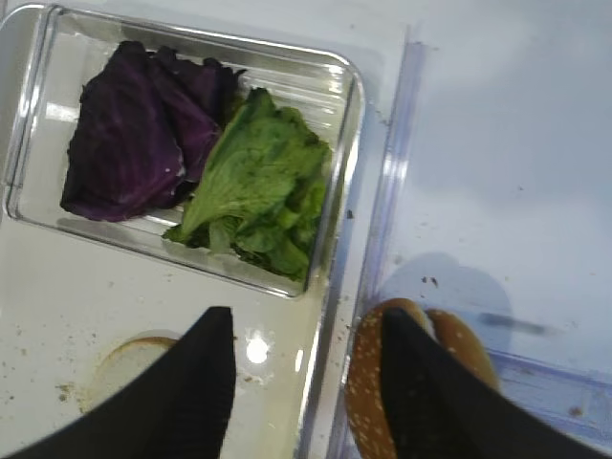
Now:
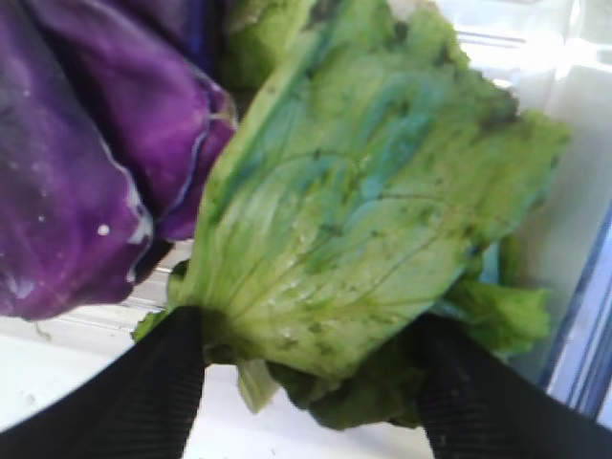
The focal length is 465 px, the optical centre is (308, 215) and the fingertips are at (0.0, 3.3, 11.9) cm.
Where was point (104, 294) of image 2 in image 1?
[160, 201]
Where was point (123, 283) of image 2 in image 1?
[169, 195]
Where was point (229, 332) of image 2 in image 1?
[210, 207]
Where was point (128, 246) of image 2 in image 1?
[175, 177]
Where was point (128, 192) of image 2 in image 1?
[179, 156]
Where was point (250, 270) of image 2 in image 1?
[221, 187]
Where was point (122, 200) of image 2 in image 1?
[176, 159]
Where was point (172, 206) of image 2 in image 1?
[194, 164]
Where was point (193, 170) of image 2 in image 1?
[203, 151]
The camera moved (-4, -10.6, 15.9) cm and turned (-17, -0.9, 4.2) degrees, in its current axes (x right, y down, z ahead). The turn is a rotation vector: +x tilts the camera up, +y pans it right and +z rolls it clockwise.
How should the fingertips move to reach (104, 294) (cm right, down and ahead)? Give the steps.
In image 1: (160, 201)
Lens distortion: small
With the camera's turn undone = (160, 201) rotated by (17, 0.9, -4.2) degrees = (155, 69)
Parallax in y = 69 − 294 = -225 px
Pixels from centre = 69 − 215 = -146 px
Depth = (focal length × move down − pixels from centre × move ahead) / parallax = (465 × (-10.6) − (-146) × 15.9) / (-225) = (-4929 − (-2321.4)) / (-225) = -2607.6 / (-225) = 11.6 cm
Right of the camera = (x − centre x) × depth / focal length = (104 − 308) × 11.6 / 465 = -5.1 cm
Down from the camera = (y − centre y) × depth / focal length = (294 − 215) × 11.6 / 465 = 2.0 cm
From the fingertips = (right, down, depth) − fingertips = (-5.1, 2.0, 11.6) − (0.0, 3.3, 11.9) = (-5.1, -1.3, -0.3) cm
Would closing now pinch that exact spot? no
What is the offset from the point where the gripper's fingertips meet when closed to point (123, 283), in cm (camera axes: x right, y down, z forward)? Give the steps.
In image 1: (169, 195)
Lens distortion: small
With the camera's turn undone = (169, 195) rotated by (17, 0.9, -4.2) degrees = (163, 62)
Parallax in y = 62 − 283 = -221 px
Pixels from centre = 62 − 215 = -153 px
Depth = (focal length × move down − pixels from centre × move ahead) / parallax = (465 × (-10.6) − (-153) × 15.9) / (-221) = (-4929 − (-2432.7)) / (-221) = -2496.3 / (-221) = 11.3 cm
Right of the camera = (x − centre x) × depth / focal length = (123 − 308) × 11.3 / 465 = -4.5 cm
Down from the camera = (y − centre y) × depth / focal length = (283 − 215) × 11.3 / 465 = 1.7 cm
From the fingertips = (right, down, depth) − fingertips = (-4.5, 1.7, 11.3) − (0.0, 3.3, 11.9) = (-4.5, -1.6, -0.6) cm
Would closing now pinch that exact spot? maybe
